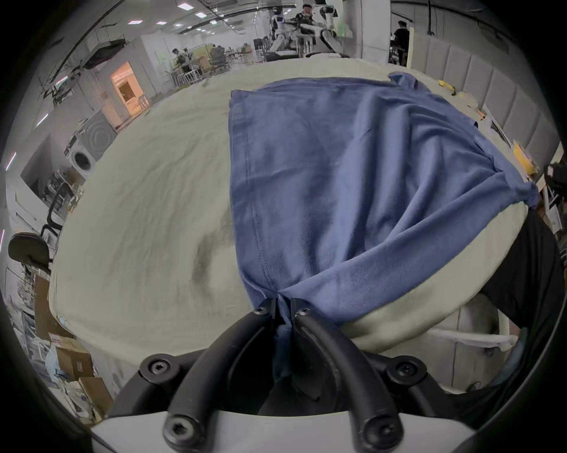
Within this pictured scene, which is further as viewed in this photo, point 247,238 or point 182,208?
point 182,208

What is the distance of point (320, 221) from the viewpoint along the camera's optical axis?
0.425 feet

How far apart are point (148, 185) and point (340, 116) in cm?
29.9

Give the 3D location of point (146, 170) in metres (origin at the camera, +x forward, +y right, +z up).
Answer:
(0.232, -0.254, 0.106)

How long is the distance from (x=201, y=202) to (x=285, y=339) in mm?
151

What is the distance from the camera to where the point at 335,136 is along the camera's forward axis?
16.5cm

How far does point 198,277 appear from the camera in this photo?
0.415 ft

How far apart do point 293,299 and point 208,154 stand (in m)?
0.213

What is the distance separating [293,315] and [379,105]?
0.929 feet

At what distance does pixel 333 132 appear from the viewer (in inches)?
6.62

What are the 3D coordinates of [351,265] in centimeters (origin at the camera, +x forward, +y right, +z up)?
(10.3, 4.4, -2.5)

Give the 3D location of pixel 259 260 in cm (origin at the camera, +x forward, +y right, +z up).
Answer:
(12.1, -1.8, -2.4)

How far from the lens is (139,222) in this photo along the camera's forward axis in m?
0.171

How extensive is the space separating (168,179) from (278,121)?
0.173m

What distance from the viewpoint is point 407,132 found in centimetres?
15.3

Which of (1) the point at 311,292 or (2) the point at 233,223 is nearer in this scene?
(1) the point at 311,292

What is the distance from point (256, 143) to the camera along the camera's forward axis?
6.74 inches

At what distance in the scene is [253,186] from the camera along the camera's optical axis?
0.148 m

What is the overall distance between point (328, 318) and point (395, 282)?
0.175 feet

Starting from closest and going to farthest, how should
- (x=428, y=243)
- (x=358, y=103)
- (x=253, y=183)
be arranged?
1. (x=428, y=243)
2. (x=253, y=183)
3. (x=358, y=103)

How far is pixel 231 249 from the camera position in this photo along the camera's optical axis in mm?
134

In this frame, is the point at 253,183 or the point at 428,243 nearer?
the point at 428,243

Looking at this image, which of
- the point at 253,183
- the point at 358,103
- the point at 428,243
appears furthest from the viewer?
the point at 358,103
